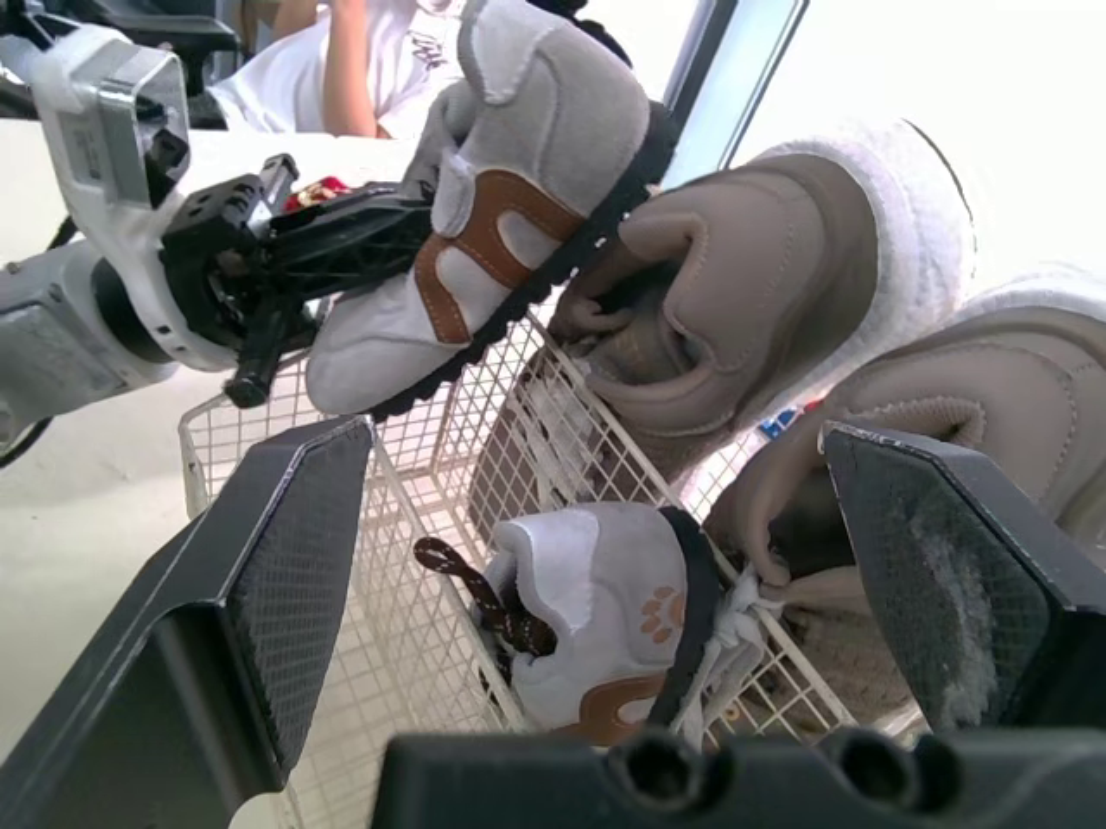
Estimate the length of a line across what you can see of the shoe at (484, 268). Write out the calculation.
Actual size ≈ 13.4 cm
Endpoints: (427, 395), (589, 36)
Apparent size = √((589 - 427)² + (395 - 36)²) = 394 px
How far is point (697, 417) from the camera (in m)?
0.24
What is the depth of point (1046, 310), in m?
0.16
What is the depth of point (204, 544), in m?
0.07
